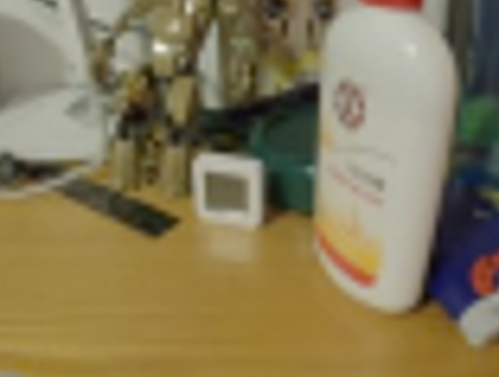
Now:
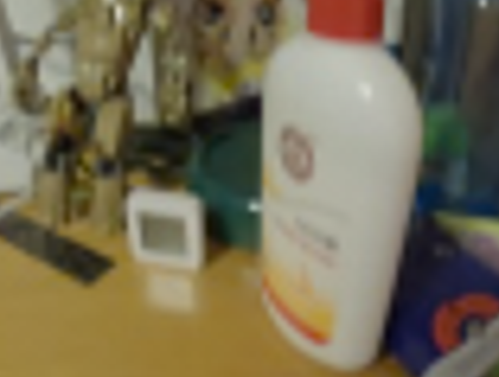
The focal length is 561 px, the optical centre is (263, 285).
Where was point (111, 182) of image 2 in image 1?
[179, 149]
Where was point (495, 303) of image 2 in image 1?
out of view
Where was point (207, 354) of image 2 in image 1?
[263, 296]
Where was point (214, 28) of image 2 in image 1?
[276, 21]
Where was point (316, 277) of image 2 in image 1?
[365, 219]
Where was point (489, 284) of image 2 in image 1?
out of view
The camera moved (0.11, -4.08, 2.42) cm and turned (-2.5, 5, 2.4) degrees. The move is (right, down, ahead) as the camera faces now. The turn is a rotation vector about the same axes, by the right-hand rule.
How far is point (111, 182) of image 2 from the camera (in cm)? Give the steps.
Match in image 1: (179, 149)
Lens distortion: too large to triangulate
Depth by eye ~ 33.4 cm
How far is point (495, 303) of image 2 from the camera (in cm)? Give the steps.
Match in image 1: out of view, so can't triangulate
Depth by eye ~ 26.1 cm
